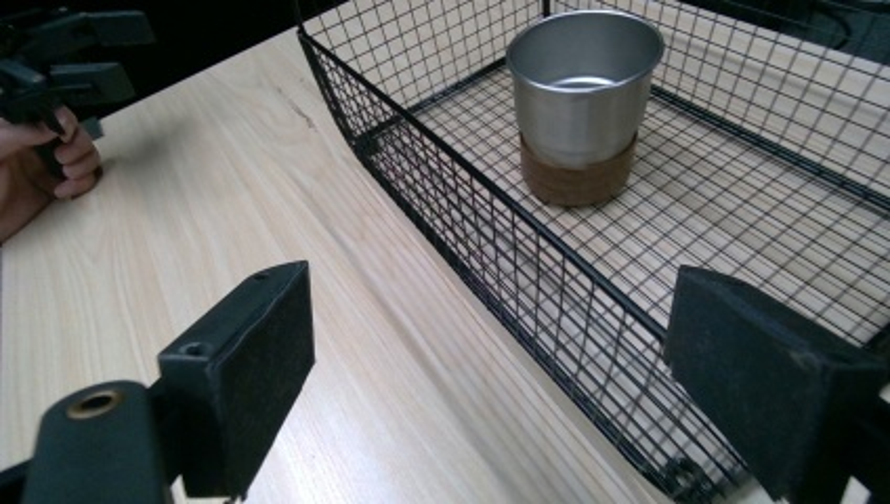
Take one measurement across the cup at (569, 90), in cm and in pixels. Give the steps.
Physical size: about 6.6 cm
Opposite edges: (515, 90), (649, 90)
Apparent size = 649 - 515 = 134 px
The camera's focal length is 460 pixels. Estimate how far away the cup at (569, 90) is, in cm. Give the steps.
Depth = focal length * physical size / apparent size = 460 * 6.6 / 134 = 22.7 cm
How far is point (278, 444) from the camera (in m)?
0.232
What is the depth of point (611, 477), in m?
0.197
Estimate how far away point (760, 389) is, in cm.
7.1
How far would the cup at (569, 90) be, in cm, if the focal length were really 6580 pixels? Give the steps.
Depth = focal length * physical size / apparent size = 6580 * 6.6 / 134 = 324.1 cm
